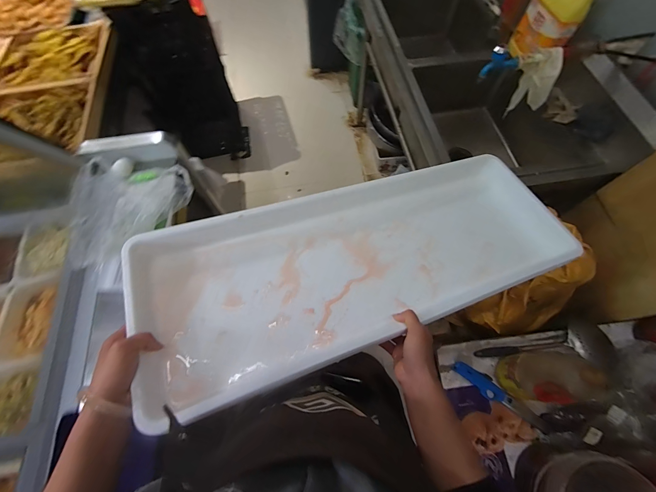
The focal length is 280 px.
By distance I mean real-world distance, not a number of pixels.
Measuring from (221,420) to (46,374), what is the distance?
0.50 metres

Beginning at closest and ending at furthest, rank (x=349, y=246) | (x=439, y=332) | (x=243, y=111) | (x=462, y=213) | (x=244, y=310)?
(x=244, y=310) → (x=349, y=246) → (x=462, y=213) → (x=439, y=332) → (x=243, y=111)

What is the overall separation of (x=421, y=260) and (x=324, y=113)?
4.927ft

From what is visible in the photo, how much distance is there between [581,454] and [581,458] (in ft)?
0.08

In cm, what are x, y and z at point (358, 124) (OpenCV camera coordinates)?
(18.1, -73.2, 171.1)

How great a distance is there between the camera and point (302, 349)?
0.43m

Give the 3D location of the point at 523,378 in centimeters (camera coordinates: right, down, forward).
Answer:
(45.2, 30.7, 65.6)

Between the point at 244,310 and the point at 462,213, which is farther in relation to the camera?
the point at 462,213

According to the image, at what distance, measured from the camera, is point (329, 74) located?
6.198ft

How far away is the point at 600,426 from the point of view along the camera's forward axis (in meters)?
0.59

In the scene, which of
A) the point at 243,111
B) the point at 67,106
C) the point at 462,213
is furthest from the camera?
the point at 243,111

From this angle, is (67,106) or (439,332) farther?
(439,332)

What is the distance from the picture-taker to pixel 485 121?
1.14 metres

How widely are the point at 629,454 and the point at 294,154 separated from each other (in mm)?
1665

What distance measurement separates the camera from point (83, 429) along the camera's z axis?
31.3cm

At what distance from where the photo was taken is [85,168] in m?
0.74

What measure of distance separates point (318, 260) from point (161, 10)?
55.59 inches

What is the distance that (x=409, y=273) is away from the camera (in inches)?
20.57

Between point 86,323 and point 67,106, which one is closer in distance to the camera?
point 86,323

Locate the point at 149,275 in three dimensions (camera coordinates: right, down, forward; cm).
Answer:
(-27.4, 4.5, 43.7)

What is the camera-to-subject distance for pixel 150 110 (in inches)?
53.32

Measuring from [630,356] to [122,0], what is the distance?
184.8cm

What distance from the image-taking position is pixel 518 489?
2.089 ft
